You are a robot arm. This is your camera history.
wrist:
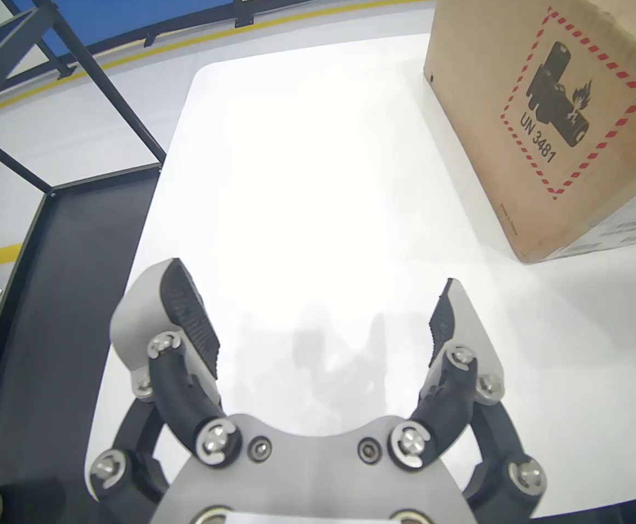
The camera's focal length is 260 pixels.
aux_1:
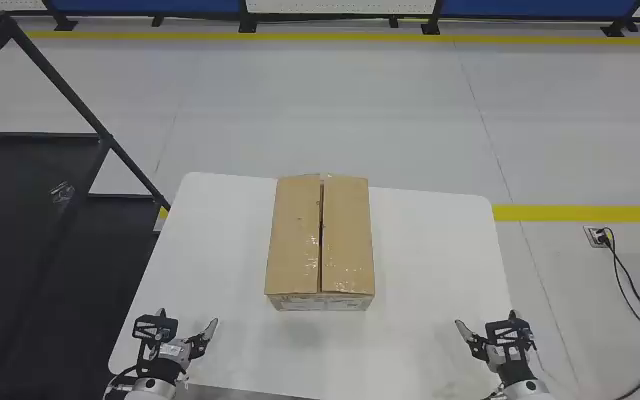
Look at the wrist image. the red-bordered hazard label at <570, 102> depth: 15.4 cm
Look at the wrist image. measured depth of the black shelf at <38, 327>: 50.5 cm
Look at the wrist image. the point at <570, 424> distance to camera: 17.6 cm
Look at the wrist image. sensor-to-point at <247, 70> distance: 41.7 cm
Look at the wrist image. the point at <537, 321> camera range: 21.1 cm
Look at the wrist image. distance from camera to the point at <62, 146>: 131.6 cm
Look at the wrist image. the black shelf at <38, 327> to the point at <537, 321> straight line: 83.1 cm
